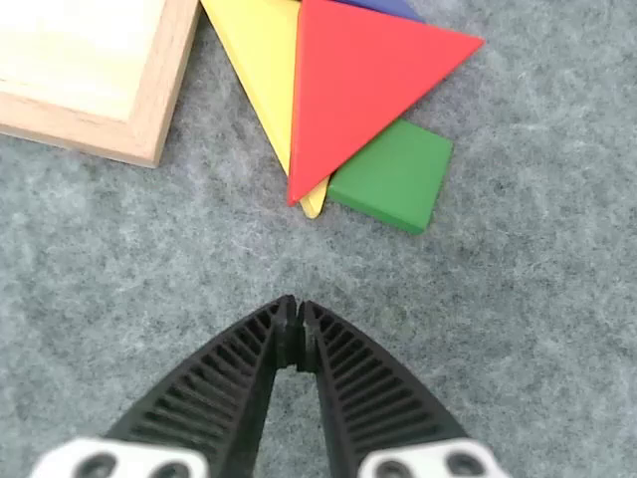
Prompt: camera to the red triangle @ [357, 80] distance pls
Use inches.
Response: around 5.8 in

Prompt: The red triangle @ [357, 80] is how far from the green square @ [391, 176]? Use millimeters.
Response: around 34 mm

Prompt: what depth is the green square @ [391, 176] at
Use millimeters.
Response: around 155 mm

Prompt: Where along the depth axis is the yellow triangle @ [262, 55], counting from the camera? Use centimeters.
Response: around 14.7 cm

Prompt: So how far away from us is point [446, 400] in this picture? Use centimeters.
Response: around 15.3 cm

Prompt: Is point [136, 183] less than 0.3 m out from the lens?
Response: yes

